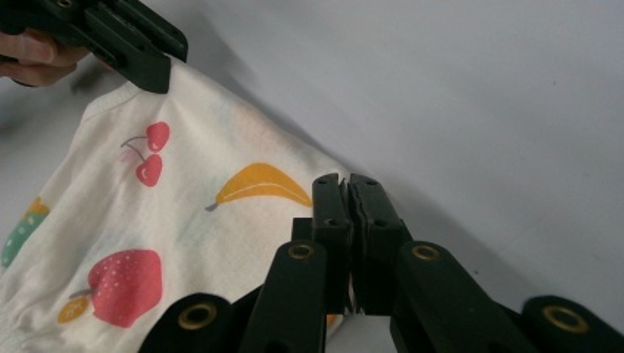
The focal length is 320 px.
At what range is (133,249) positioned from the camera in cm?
11.8

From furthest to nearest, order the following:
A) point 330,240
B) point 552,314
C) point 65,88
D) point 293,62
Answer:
point 65,88 > point 293,62 > point 330,240 > point 552,314

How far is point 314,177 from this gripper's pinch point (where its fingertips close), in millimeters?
15

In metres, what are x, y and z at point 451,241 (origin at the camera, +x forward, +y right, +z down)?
(0.106, 0.046, 0.022)

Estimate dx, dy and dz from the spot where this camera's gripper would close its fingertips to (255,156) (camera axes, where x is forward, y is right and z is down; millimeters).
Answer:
(4, -29, -14)

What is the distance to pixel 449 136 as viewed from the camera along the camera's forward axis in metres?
0.12

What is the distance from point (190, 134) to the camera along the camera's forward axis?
138mm

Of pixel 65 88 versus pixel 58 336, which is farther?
pixel 65 88

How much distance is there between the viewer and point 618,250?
9.0 cm

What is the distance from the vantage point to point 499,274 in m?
0.10

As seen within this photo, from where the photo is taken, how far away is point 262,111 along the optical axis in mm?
160

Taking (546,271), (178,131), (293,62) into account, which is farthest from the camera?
(293,62)

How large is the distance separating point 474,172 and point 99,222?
0.477 feet

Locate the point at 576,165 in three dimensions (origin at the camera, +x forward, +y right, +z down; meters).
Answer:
(0.102, 0.085, -0.004)

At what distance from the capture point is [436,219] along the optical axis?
0.361 ft

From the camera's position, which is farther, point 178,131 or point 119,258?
point 178,131

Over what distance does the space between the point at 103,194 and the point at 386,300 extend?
0.12 m

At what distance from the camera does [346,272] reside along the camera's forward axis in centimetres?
7.5

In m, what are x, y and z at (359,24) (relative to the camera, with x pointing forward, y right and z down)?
(0.162, 0.025, -0.078)

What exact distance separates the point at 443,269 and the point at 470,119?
0.260 feet

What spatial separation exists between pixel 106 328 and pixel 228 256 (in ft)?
0.14

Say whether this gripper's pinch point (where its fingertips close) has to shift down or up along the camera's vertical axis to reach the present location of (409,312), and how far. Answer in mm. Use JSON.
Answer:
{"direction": "down", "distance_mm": 20}

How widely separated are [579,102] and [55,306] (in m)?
0.19

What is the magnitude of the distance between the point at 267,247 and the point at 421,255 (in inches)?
1.97

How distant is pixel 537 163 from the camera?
10.7cm

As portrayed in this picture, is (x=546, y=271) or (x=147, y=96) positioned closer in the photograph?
(x=546, y=271)

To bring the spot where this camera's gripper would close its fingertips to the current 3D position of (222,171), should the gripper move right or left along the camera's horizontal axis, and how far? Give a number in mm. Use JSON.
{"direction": "left", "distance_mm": 43}
